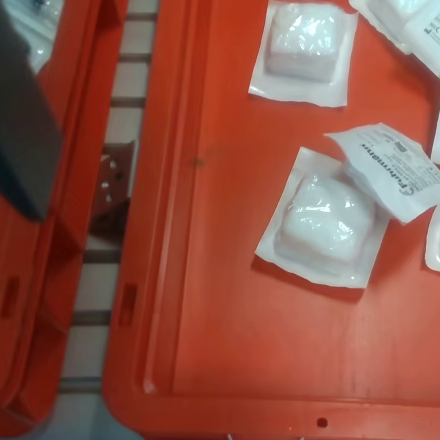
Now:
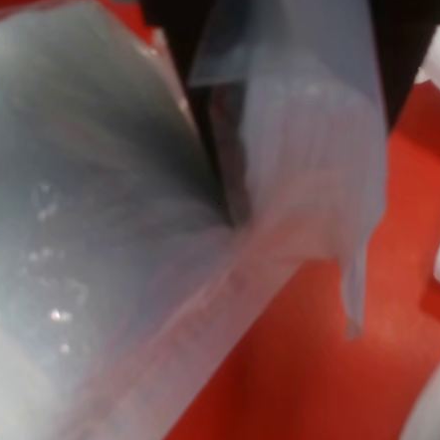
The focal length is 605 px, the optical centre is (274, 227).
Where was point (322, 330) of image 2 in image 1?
hidden
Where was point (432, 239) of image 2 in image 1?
[424, 141]
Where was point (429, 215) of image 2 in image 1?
[421, 129]
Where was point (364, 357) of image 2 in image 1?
hidden
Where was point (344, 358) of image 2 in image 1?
hidden
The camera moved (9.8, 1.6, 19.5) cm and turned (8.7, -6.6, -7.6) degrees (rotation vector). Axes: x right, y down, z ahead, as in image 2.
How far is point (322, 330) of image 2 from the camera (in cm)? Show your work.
In image 1: hidden, so can't triangulate
Depth ~ 18.9 cm
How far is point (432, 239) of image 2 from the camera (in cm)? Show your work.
In image 1: (424, 141)
Lens distortion: small
Corrected for the turn = (424, 141) rotated by (-8.7, 6.6, 7.6) degrees = (503, 258)
Shift in x = 503 - 432 = 71 px
Pixels from centre = 503 - 274 = 229 px
Depth = (focal length * move right - pixels from centre * move ahead) / shift = (605 * 9.8 - 229 * 19.5) / 71 = (5929 - 4465.5) / 71 = 1463.5 / 71 = 20.6 cm
